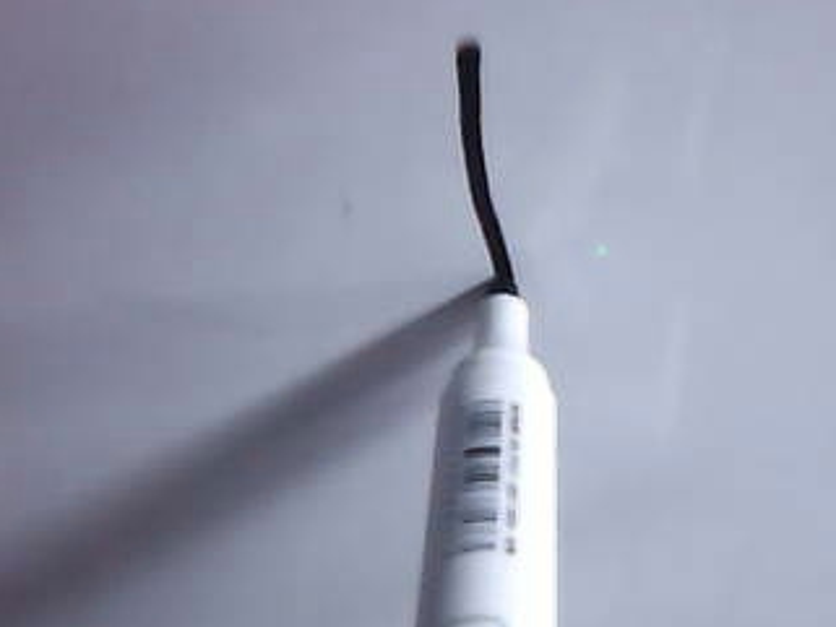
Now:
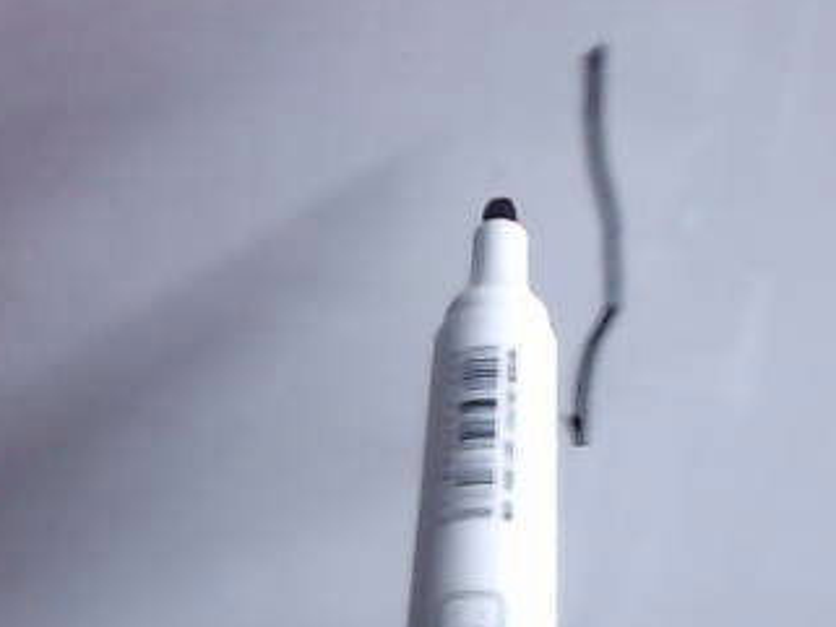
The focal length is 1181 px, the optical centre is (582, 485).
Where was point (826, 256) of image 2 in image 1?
[788, 316]
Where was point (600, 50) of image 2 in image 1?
[473, 50]
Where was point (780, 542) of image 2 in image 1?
out of view
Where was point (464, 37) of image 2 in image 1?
[287, 23]
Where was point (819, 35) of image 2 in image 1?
[780, 20]
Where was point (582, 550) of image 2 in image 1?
out of view
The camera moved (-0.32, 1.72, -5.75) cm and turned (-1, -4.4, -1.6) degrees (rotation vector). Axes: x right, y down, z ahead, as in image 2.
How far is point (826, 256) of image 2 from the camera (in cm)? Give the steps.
Same point in image 1: (788, 316)
Lens distortion: small
Without the rotation = (788, 316) rotated by (1, 4.4, 1.6) degrees = (889, 299)
Parallax in x = 889 - 826 = 63 px
Pixels from centre = 889 - 582 = 307 px
Depth = (focal length * move right - pixels from centre * move ahead) / parallax = (1181 * (-0.32) - 307 * (-5.75)) / 63 = (-377.92 - (-1765.25)) / 63 = 1387.33 / 63 = 22.0 cm
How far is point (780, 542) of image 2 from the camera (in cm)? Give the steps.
Same point in image 1: out of view, so can't triangulate
Depth by eye: about 27.4 cm
